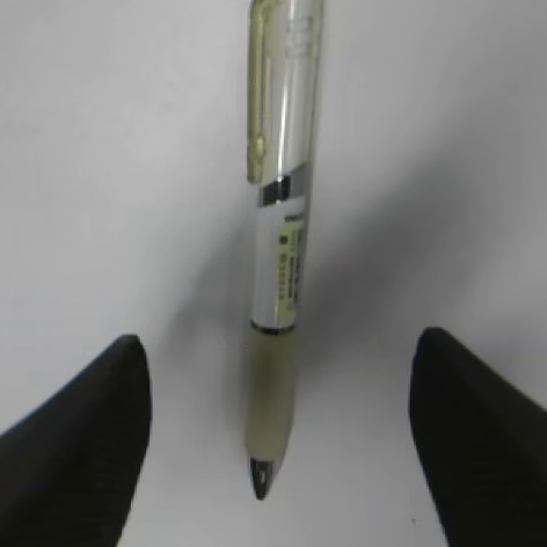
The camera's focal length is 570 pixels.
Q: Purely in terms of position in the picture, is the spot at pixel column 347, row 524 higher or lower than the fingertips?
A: Lower
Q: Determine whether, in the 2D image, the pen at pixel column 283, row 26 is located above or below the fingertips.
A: Above
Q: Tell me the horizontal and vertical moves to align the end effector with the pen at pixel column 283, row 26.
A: Right 1 mm, up 68 mm
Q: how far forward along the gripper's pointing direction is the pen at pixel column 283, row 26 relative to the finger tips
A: 31 mm
